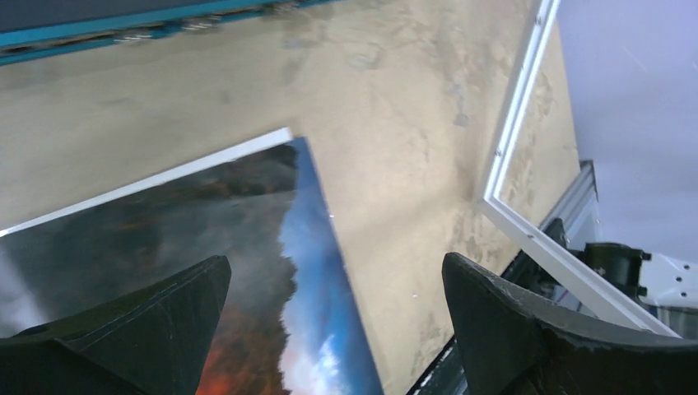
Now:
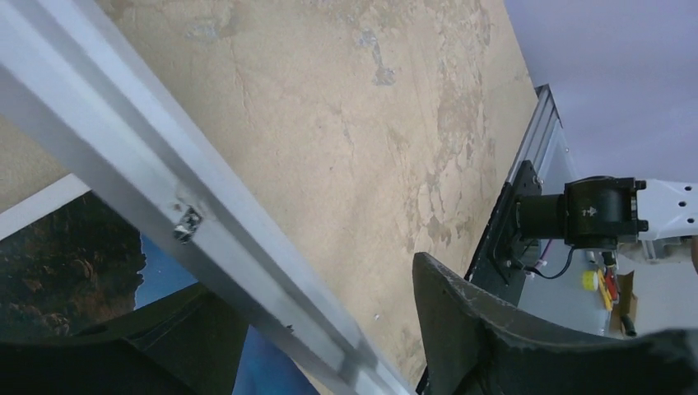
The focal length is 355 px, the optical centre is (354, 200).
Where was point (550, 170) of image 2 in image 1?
[577, 234]
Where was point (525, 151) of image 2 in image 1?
[559, 210]
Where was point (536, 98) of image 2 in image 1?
[578, 169]
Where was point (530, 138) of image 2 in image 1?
[566, 201]
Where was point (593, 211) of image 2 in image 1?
[602, 271]
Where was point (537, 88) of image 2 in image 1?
[582, 161]
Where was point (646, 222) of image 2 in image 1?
[645, 289]
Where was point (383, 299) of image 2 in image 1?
[422, 285]
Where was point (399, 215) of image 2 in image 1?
[448, 225]
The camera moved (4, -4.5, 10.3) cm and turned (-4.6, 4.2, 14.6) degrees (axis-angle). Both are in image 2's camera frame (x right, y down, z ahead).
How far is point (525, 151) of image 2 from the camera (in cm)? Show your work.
Match in image 1: (559, 210)
Lens distortion: small
With the camera's turn undone = (559, 210) rotated by (4.6, -4.2, -14.6) degrees = (520, 135)
Disparity in y = 135 − 151 = -16 px
Pixels from centre = 135 − 200 = -65 px
Depth = (focal length × move down − pixels from centre × move ahead) / disparity = (355 × (-4.5) − (-65) × 10.3) / (-16) = (-1597.5 − (-669.5)) / (-16) = -928 / (-16) = 58.0 cm
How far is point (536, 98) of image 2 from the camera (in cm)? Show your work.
Match in image 1: (578, 169)
Lens distortion: small
With the camera's turn undone = (578, 169) rotated by (4.6, -4.2, -14.6) degrees = (529, 91)
Disparity in x = 529 − 536 = -7 px, too small to triangulate
Estimated depth ≈ 63.3 cm
